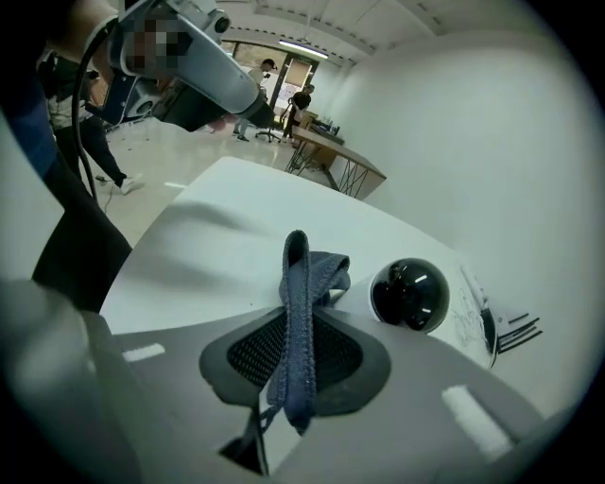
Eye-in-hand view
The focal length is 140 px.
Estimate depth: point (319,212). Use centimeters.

29.9 cm

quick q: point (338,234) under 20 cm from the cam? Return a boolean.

false

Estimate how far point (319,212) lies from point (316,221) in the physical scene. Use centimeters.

3.4 cm

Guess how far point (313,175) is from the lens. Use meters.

2.477 m

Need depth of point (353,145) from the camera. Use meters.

1.915 m

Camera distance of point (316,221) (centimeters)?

27.5 cm

